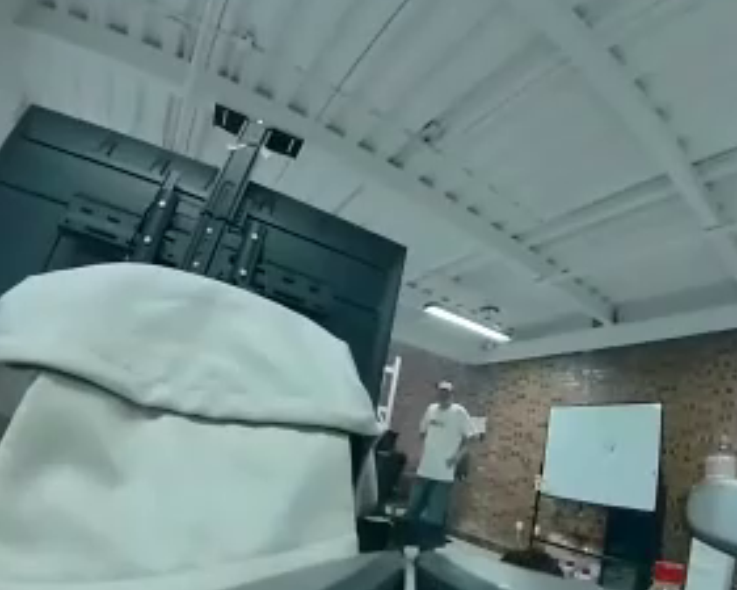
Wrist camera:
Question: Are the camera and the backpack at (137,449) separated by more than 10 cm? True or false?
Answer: True.

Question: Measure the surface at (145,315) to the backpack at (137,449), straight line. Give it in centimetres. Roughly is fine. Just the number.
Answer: 11

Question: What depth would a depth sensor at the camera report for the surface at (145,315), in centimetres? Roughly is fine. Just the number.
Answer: 30

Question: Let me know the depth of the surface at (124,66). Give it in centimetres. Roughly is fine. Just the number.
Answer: 222

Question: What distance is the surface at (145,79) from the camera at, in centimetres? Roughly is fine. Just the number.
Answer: 237

